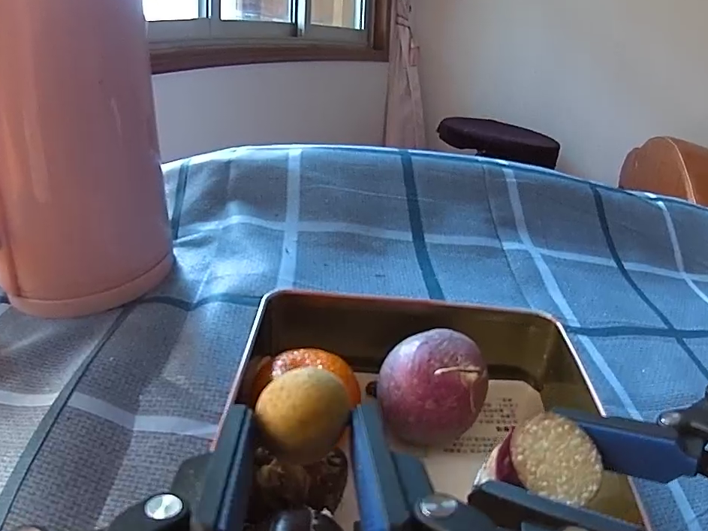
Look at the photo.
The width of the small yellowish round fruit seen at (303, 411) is 2.6 cm.
